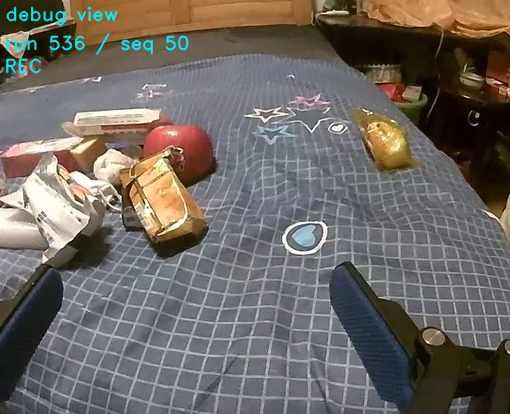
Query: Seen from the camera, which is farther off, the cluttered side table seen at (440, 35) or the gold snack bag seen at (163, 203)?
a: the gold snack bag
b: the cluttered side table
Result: b
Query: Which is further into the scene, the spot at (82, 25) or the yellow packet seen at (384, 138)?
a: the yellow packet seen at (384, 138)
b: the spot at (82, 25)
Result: b
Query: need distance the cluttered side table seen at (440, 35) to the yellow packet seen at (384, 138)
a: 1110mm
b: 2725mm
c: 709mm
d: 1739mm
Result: a
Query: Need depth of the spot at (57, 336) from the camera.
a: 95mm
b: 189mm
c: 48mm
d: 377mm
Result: b
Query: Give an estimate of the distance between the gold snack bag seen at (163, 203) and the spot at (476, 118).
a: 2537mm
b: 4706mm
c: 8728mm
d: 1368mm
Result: d
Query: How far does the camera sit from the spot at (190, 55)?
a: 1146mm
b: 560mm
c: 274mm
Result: a
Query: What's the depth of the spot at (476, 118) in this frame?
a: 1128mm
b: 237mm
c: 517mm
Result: a
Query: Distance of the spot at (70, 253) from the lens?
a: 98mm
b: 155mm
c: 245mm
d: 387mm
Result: c
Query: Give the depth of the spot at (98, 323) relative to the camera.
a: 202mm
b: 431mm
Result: a
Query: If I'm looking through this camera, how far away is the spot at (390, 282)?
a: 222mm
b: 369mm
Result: a
